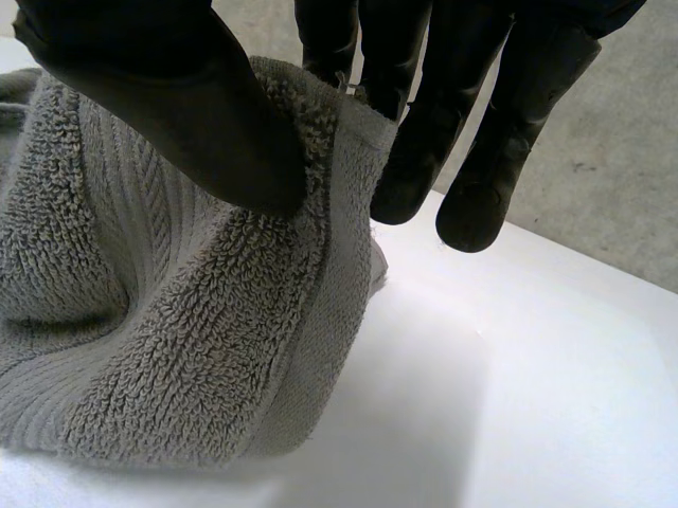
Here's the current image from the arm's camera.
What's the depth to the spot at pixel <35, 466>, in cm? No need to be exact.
14 cm
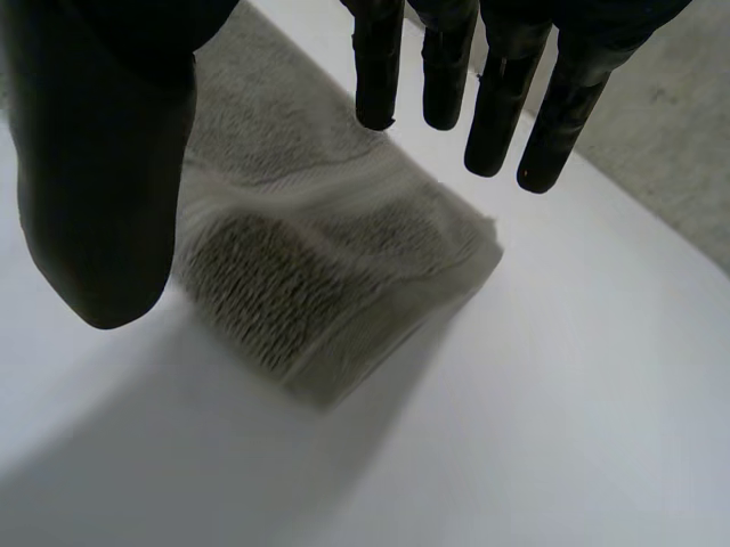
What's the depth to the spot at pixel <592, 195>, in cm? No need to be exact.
49 cm
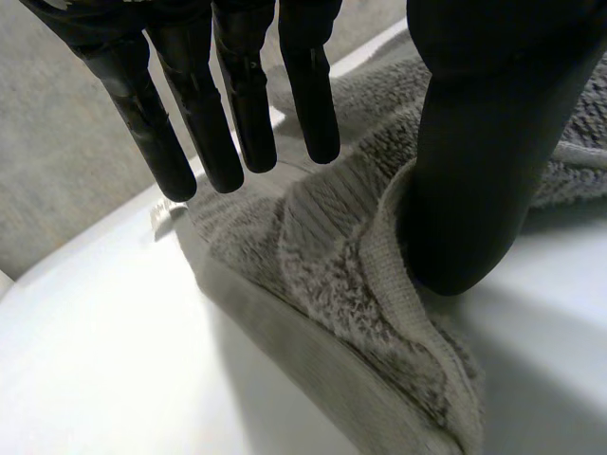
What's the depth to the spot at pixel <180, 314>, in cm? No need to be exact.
21 cm
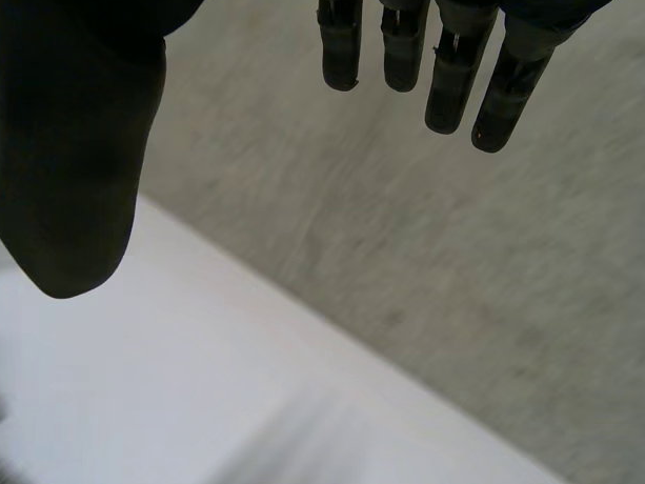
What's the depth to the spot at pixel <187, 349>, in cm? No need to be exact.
49 cm
